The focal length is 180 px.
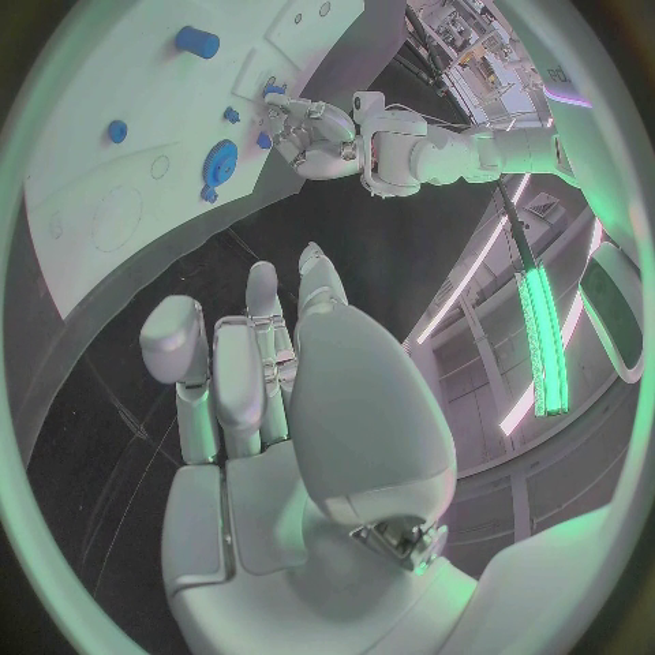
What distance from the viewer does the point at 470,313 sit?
7.286 ft

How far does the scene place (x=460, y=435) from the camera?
1.93 metres

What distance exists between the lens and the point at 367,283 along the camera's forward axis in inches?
46.73

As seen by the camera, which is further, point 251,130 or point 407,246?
point 407,246

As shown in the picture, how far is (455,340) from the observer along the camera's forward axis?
2.46 metres

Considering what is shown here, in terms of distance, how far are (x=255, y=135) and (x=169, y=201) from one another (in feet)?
0.56

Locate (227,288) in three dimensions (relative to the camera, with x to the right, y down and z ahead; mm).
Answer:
(-415, -137, 743)

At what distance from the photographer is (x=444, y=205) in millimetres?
998

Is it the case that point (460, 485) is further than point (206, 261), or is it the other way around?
point (460, 485)

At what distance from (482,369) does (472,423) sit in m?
0.68

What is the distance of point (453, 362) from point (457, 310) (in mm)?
668

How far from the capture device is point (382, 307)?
126.2 centimetres

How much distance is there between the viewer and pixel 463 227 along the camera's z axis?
1.06 meters

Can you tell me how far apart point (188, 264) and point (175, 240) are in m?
0.48

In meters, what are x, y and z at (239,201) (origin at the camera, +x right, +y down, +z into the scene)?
(-0.181, -0.223, 0.347)

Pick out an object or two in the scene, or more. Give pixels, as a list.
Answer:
- task board (97,179)

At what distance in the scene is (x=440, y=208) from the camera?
3.303 feet

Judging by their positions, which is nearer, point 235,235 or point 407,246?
point 235,235
